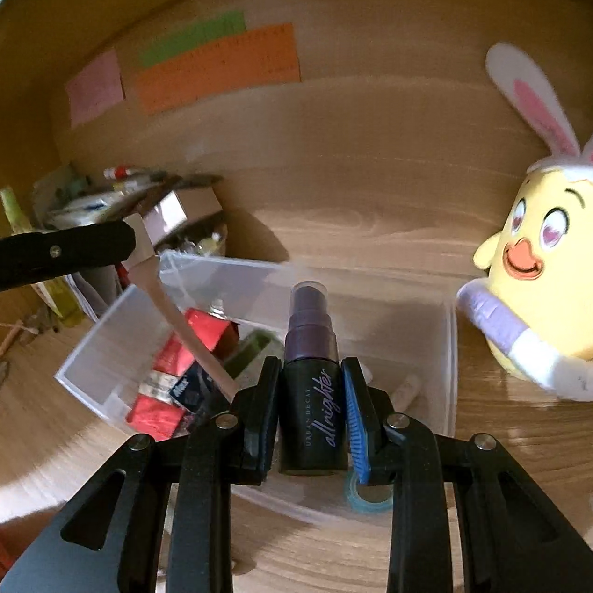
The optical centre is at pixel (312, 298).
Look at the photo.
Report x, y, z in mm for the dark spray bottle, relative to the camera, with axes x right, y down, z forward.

(1, 37, 96)

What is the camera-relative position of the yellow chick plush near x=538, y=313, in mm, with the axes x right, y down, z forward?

(147, 11, 141)

